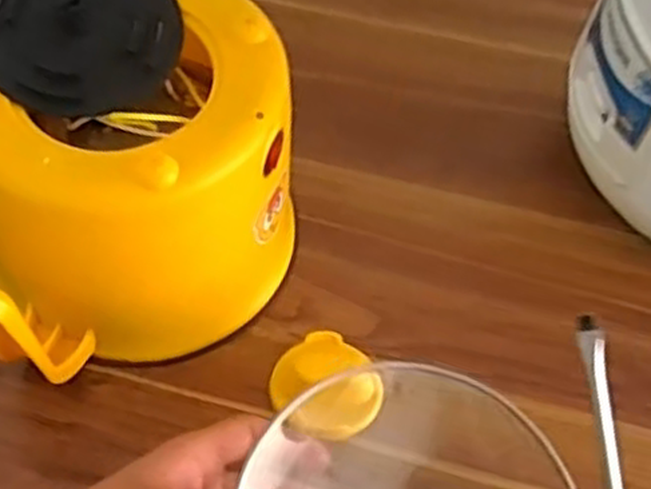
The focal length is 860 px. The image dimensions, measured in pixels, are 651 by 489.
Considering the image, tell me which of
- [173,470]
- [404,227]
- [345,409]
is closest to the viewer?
[173,470]

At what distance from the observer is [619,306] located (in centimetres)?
47.7

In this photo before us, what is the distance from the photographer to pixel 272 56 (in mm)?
403

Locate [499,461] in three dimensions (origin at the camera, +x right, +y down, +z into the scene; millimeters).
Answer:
(84, 106, 427)

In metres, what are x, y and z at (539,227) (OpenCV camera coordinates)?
(0.116, -0.008, 0.503)

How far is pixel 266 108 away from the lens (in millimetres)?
381

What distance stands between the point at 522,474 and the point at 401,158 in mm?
204

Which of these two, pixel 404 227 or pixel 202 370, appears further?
pixel 404 227

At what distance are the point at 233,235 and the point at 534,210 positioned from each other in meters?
0.197

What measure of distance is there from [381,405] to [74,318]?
0.161 meters

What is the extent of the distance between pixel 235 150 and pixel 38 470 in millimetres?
183

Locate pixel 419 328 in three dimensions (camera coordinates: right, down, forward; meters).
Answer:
(0.049, 0.045, 0.467)

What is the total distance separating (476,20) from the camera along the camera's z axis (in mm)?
607

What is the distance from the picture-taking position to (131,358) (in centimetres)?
43.1

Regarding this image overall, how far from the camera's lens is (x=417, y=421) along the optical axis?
0.433m

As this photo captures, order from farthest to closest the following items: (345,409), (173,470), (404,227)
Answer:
(404,227)
(345,409)
(173,470)

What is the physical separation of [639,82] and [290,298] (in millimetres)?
196

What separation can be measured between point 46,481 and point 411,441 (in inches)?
7.11

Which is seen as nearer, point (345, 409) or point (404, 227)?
point (345, 409)

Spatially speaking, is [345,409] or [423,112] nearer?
[345,409]

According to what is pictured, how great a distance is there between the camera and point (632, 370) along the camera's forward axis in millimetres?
452

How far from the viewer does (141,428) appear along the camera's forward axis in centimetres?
41.4

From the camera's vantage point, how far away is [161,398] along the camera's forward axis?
1.396 feet
